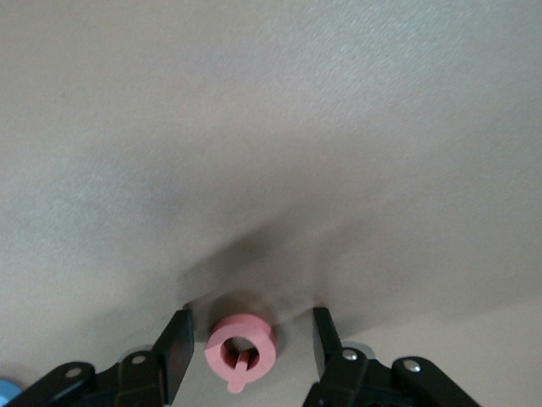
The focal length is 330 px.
Operator: What's the camera depth reading for the point at x=397, y=281 in centimetres?
Robot: 14.6 centimetres
Operator: Taking the point at x=295, y=33 as the closer one, how much farther is the point at x=92, y=276 in centimetres?
Robot: 2.9 centimetres
Operator: Estimate depth: the point at x=326, y=185. Measure in centimetres.
Robot: 13.6 centimetres
Operator: How far is the point at x=20, y=192 from where the picture was taken in centimetres?
Robot: 14.2 centimetres
